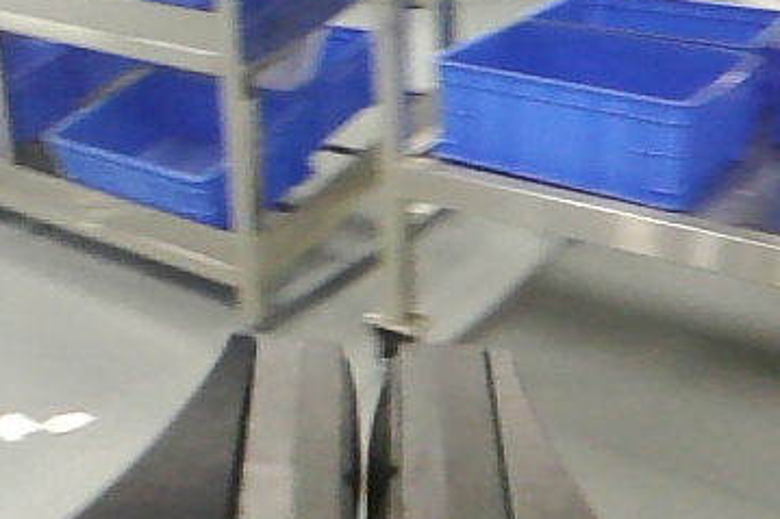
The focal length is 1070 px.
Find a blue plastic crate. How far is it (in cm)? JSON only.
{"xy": [635, 118], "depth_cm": 147.2}
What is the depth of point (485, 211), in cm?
162.2
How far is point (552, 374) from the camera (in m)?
1.765
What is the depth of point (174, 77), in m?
2.236
